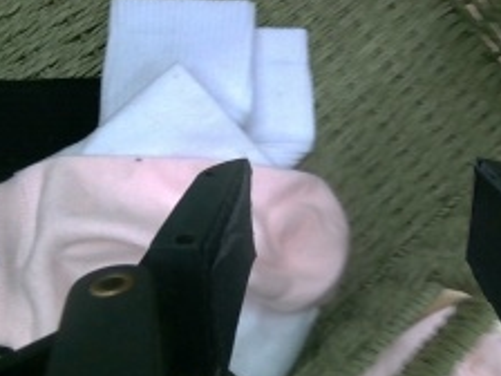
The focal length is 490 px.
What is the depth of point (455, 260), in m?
0.20
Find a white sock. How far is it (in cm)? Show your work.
Pixel: (280, 126)
Edge pixels: (280, 30), (280, 166)
Apparent span = 166 - 30 = 136 px
True span ~ 7.3 cm
Distance = focal length * true span / apparent span = 490 * 7.3 / 136 = 26.3 cm
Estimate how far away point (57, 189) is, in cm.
19.2
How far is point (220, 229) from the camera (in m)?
0.08
